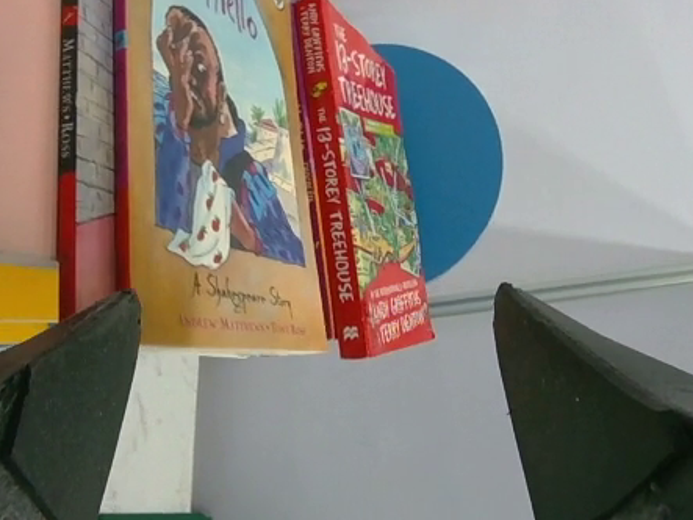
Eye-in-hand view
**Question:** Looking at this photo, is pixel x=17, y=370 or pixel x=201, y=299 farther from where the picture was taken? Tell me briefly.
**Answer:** pixel x=201, y=299

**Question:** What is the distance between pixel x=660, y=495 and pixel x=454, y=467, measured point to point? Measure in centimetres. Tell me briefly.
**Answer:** Close to 96.0 cm.

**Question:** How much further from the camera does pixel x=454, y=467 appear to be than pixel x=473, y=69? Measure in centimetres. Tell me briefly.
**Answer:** My estimate is 42.4 cm.

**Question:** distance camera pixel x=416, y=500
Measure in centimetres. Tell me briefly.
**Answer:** Maybe 98.1 cm.

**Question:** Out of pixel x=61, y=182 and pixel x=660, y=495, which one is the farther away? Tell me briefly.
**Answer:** Pixel x=61, y=182, by depth.

